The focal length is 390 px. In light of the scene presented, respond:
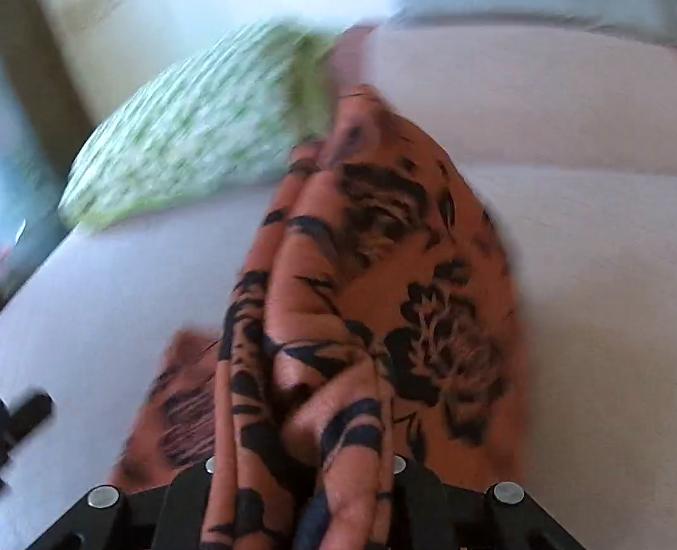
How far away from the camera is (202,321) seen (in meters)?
0.312

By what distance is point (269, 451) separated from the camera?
0.073 meters

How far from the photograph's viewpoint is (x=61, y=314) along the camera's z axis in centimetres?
36.9

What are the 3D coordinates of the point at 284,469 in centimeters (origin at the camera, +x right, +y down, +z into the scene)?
(-1.0, 4.1, 7.2)

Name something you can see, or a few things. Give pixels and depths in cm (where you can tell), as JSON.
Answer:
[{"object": "green pillow", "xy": [192, 145]}, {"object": "pink bolster", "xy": [532, 101], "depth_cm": 44.0}, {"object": "cloth", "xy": [374, 320]}]

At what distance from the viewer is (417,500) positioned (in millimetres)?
67

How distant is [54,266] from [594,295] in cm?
67.8

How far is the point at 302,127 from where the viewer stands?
0.486 metres

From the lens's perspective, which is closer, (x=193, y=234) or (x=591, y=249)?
(x=591, y=249)

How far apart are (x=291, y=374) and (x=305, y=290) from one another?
0.025m

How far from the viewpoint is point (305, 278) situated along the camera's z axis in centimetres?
10.6

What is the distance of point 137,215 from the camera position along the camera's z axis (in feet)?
1.772

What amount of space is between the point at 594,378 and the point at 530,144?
37.7 cm

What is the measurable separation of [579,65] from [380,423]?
0.550 metres

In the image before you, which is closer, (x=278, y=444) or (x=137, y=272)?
(x=278, y=444)

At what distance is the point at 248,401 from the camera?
0.081 metres

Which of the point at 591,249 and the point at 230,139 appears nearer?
the point at 591,249

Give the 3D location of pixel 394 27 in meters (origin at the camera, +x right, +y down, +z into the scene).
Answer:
(0.097, -0.384, 0.510)
